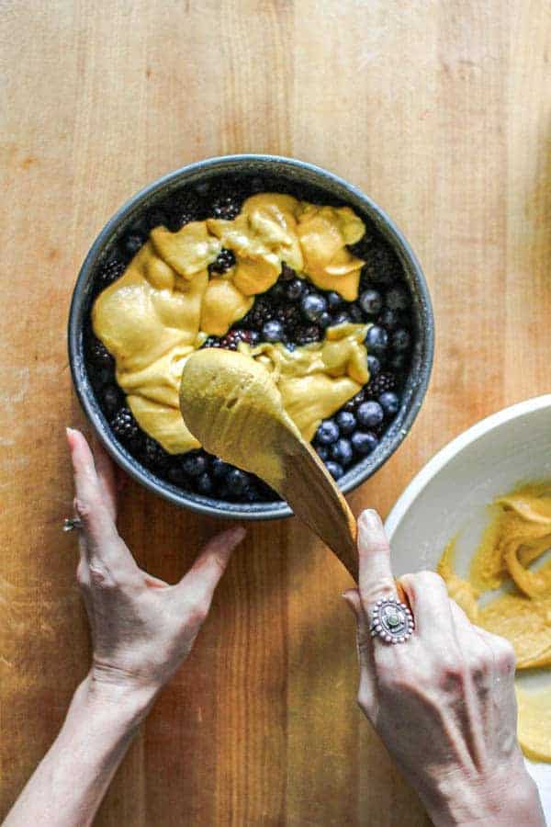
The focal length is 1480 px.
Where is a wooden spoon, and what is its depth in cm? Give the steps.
Location: (264, 442)
Endpoints: (191, 356), (356, 582)
Apparent size = sqrt((356 - 191)^2 + (582 - 356)^2) = 280 px
Real size: about 16.7 cm
Depth = focal length * real size / apparent size = 1480 * 16.7 / 280 = 88.3 cm
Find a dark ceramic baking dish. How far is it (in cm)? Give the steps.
Location: (297, 180)
Endpoints: (71, 337), (429, 299)
Apparent size = sqrt((429 - 71)^2 + (337 - 299)^2) = 360 px
Real size: about 23.7 cm
Depth = focal length * real size / apparent size = 1480 * 23.7 / 360 = 97.4 cm
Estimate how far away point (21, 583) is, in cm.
104.5
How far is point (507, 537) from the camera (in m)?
1.067
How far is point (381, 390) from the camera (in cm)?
99.5
